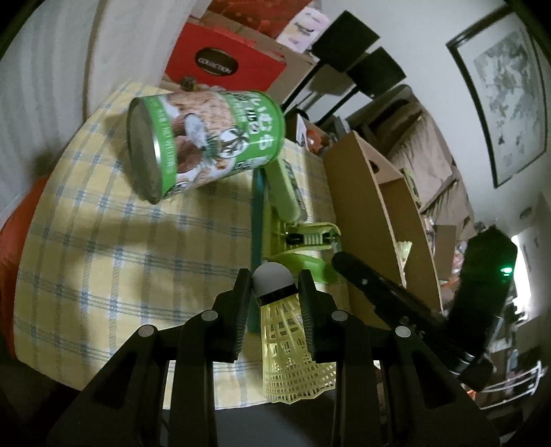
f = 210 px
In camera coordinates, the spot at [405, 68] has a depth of 28.2 in.
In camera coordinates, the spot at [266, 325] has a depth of 4.6 in.
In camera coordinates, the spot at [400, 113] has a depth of 33.4 in.
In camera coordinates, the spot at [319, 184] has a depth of 14.6 in.
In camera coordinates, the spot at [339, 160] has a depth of 14.7 in.
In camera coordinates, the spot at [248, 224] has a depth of 9.6 in.
